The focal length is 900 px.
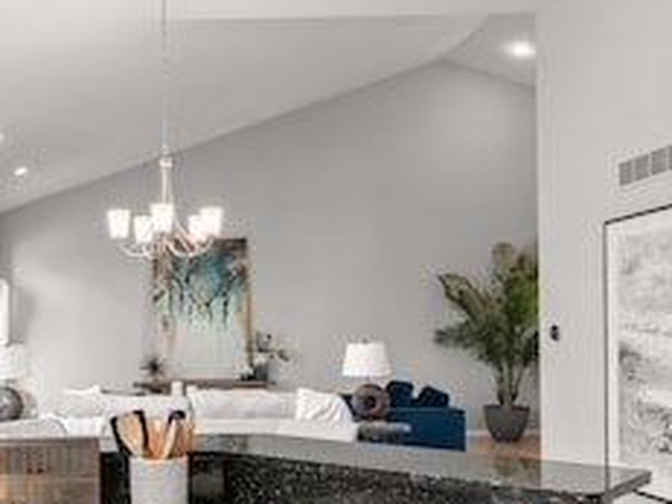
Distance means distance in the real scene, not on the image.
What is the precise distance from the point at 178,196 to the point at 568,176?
18.8 ft

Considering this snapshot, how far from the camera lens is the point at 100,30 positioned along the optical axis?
17.8 ft

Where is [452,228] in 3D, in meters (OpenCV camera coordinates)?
(1.22, -0.23, 10.64)

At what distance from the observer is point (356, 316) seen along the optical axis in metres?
10.4

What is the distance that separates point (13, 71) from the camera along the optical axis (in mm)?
5586

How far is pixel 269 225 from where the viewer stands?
10473 millimetres

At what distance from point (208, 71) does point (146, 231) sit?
2202mm

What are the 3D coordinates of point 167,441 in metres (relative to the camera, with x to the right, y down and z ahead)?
(-0.40, 0.44, 2.05)

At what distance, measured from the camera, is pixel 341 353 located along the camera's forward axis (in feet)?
33.6

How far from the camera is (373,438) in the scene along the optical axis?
609 centimetres

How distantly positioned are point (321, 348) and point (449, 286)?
1.54 m

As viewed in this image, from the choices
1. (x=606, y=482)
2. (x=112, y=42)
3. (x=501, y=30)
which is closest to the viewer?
(x=606, y=482)

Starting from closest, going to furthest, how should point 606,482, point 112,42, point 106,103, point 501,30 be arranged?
point 606,482 → point 112,42 → point 106,103 → point 501,30

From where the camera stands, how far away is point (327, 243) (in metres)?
10.5

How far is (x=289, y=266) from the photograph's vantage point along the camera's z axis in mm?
10413

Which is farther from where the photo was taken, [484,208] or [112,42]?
[484,208]

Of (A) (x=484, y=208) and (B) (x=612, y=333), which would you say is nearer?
(B) (x=612, y=333)

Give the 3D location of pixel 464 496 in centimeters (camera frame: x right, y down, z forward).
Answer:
(26, 52, 196)

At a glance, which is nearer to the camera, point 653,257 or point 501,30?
point 653,257

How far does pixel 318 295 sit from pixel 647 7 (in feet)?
19.3

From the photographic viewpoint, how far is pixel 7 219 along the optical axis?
10372mm

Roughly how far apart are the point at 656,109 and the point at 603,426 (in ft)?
5.46

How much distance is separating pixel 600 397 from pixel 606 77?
5.66ft
